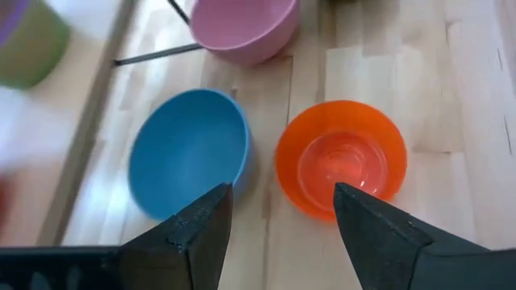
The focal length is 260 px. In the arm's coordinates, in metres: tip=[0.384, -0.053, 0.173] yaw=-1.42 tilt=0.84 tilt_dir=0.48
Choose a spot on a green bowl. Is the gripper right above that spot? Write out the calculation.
Green bowl: pixel (35, 31)
Going straight down, the gripper lands at: (330, 236)
Error right in the image ~ -0.245 m
Error up in the image ~ 0.183 m
Image right, in the arm's axes = (cos(yaw), sin(yaw)) = (cos(-1.42), sin(-1.42)) = (0.150, -0.989)
Image up, in the arm's axes = (-sin(yaw), cos(yaw)) = (0.989, 0.150)
Move = error right * image right + error up * image up = -0.245 * (0.150, -0.989) + 0.183 * (0.989, 0.150) = (0.144, 0.270) m
Goal = tip + move = (0.384, -0.053) + (0.144, 0.270) = (0.528, 0.217) m
Distance to move = sqrt(0.144**2 + 0.270**2) = 0.306 m
Lined up (within 0.02 m)? 0.306 >= 0.02, so no
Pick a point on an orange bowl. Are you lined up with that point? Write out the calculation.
Orange bowl: pixel (341, 146)
Going straight down, the gripper lands at: (330, 236)
Error right in the image ~ 0.022 m
Error up in the image ~ 0.093 m
Image right, in the arm's axes = (cos(yaw), sin(yaw)) = (cos(-1.42), sin(-1.42)) = (0.150, -0.989)
Image up, in the arm's axes = (-sin(yaw), cos(yaw)) = (0.989, 0.150)
Move = error right * image right + error up * image up = 0.022 * (0.150, -0.989) + 0.093 * (0.989, 0.150) = (0.095, -0.008) m
Goal = tip + move = (0.384, -0.053) + (0.095, -0.008) = (0.479, -0.061) m
Distance to move = sqrt(0.095**2 + (-0.008)**2) = 0.095 m
Lined up (within 0.02 m)? 0.095 >= 0.02, so no
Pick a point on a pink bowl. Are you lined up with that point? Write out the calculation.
Pink bowl: pixel (243, 28)
Going straight down, the gripper lands at: (330, 236)
Error right in the image ~ -0.090 m
Error up in the image ~ 0.291 m
Image right, in the arm's axes = (cos(yaw), sin(yaw)) = (cos(-1.42), sin(-1.42)) = (0.150, -0.989)
Image up, in the arm's axes = (-sin(yaw), cos(yaw)) = (0.989, 0.150)
Move = error right * image right + error up * image up = -0.090 * (0.150, -0.989) + 0.291 * (0.989, 0.150) = (0.274, 0.133) m
Goal = tip + move = (0.384, -0.053) + (0.274, 0.133) = (0.658, 0.080) m
Distance to move = sqrt(0.274**2 + 0.133**2) = 0.305 m
Lined up (within 0.02 m)? 0.305 >= 0.02, so no
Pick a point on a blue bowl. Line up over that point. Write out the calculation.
Blue bowl: pixel (190, 154)
Going straight down, the gripper lands at: (330, 236)
Error right in the image ~ -0.166 m
Error up in the image ~ 0.107 m
Image right, in the arm's axes = (cos(yaw), sin(yaw)) = (cos(-1.42), sin(-1.42)) = (0.150, -0.989)
Image up, in the arm's axes = (-sin(yaw), cos(yaw)) = (0.989, 0.150)
Move = error right * image right + error up * image up = -0.166 * (0.150, -0.989) + 0.107 * (0.989, 0.150) = (0.081, 0.180) m
Goal = tip + move = (0.384, -0.053) + (0.081, 0.180) = (0.465, 0.127) m
Distance to move = sqrt(0.081**2 + 0.180**2) = 0.197 m
Already lined up (within 0.02 m)? 0.197 >= 0.02, so no
